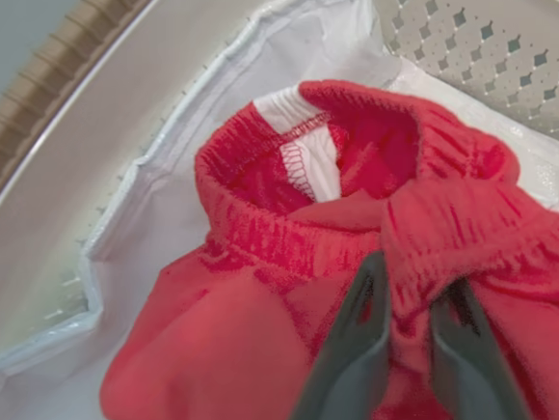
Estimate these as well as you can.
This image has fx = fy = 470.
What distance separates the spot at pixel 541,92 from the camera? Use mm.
roughly 179 millimetres
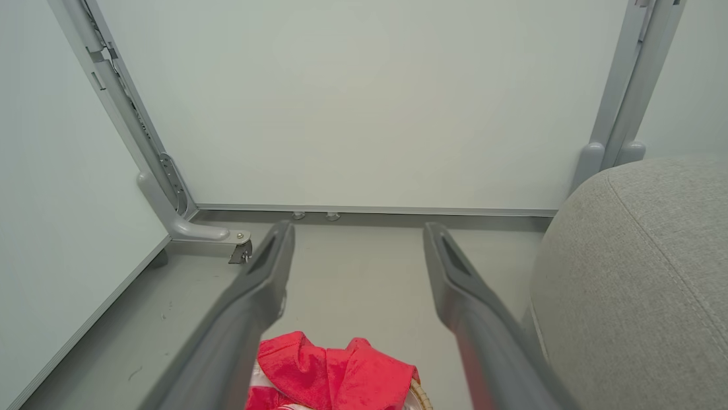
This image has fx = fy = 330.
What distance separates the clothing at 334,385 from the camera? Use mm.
roughly 374 millimetres
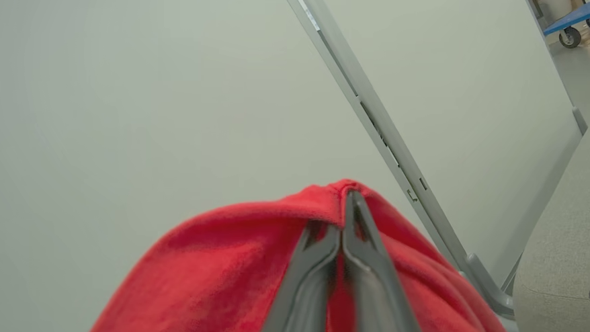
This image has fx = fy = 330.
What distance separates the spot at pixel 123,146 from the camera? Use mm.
roughly 478 millimetres
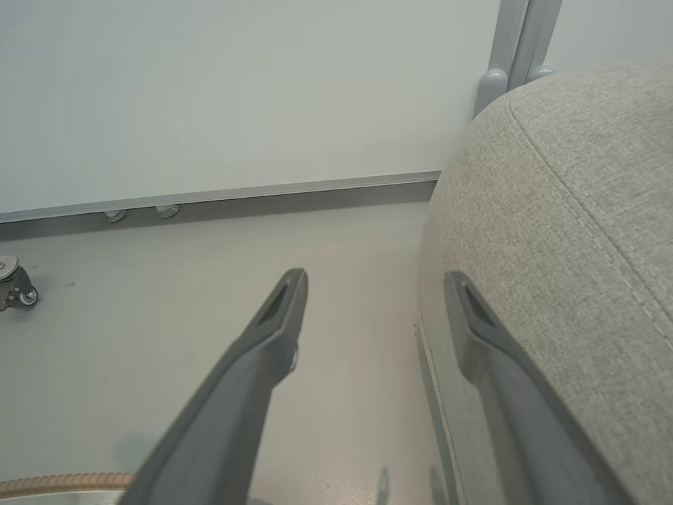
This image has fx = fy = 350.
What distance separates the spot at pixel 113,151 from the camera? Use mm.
roughly 499 millimetres
